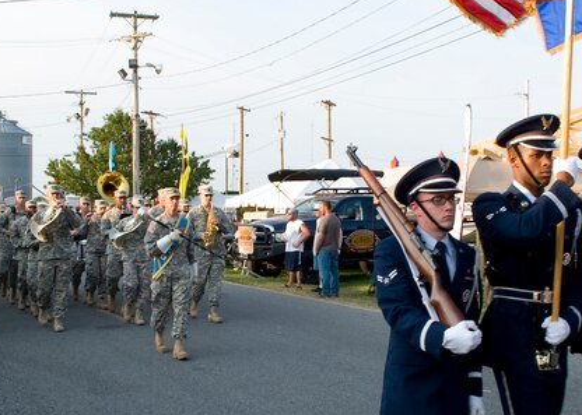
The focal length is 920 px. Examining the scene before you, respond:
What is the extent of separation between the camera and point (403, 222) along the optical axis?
3891 millimetres

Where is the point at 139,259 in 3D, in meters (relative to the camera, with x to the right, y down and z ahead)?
(-2.27, 0.78, 13.68)

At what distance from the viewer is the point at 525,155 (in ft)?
13.6

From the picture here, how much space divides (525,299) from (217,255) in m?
10.1

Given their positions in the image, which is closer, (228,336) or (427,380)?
(427,380)

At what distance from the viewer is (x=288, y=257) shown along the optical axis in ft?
67.6

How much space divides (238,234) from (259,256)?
0.98 metres

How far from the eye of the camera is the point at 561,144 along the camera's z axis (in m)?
5.06

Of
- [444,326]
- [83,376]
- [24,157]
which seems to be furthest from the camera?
[24,157]

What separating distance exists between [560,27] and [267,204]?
85.5 ft

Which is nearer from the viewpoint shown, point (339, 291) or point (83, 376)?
point (83, 376)

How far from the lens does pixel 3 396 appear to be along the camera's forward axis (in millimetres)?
8292

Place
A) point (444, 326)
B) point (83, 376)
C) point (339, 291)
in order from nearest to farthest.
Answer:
point (444, 326) → point (83, 376) → point (339, 291)

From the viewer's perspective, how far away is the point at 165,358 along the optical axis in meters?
10.3

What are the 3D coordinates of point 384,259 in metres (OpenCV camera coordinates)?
(0.40, 0.22, 3.90)

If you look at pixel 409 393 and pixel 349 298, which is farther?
pixel 349 298

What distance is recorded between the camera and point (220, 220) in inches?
530

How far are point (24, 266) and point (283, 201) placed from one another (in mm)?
19888

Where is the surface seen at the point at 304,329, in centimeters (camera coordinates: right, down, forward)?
(19, 172, 1289)

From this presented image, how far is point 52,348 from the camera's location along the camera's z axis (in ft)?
36.7

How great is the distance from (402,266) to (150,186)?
48032 millimetres

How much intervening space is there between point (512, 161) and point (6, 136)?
77.0m

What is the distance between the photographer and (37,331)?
12.8 metres
